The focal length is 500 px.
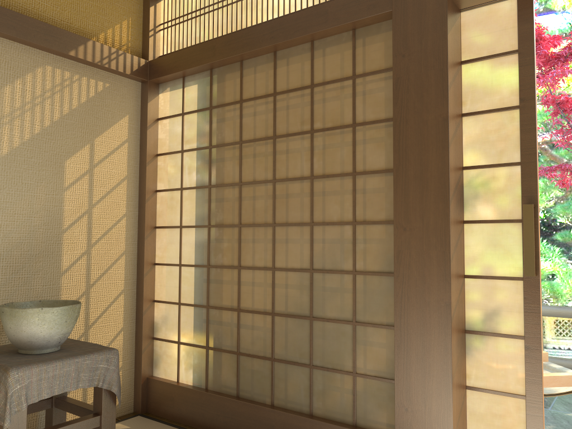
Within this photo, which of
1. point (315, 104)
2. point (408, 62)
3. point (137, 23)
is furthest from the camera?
point (137, 23)

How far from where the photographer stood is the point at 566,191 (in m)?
7.36

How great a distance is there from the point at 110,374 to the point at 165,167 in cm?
147

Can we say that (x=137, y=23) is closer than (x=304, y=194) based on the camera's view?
No

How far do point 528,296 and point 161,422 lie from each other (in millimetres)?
2256

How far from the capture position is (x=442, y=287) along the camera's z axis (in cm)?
213

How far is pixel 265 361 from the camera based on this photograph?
2.79 m

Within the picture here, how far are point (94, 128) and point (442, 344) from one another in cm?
239

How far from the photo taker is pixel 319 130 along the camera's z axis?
8.68ft

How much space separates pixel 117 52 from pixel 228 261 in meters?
1.53

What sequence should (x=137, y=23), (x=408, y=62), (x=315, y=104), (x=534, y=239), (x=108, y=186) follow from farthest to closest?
(x=137, y=23) > (x=108, y=186) > (x=315, y=104) > (x=408, y=62) > (x=534, y=239)

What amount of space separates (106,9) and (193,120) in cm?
91

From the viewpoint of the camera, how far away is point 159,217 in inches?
133

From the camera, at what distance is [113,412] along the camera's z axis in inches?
95.7

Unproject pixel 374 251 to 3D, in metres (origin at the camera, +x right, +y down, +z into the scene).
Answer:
(0.43, 0.18, 2.43)

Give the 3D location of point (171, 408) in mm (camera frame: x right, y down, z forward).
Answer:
(-725, 1229, 3144)

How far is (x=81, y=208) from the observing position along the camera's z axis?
3.04m

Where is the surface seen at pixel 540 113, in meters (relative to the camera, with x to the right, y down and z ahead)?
(3.88, -1.54, 7.56)

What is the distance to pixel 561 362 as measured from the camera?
418cm

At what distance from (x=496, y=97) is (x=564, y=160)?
19.9ft

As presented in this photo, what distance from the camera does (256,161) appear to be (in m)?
2.90

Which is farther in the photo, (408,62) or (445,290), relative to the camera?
(408,62)

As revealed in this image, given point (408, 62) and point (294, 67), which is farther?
point (294, 67)
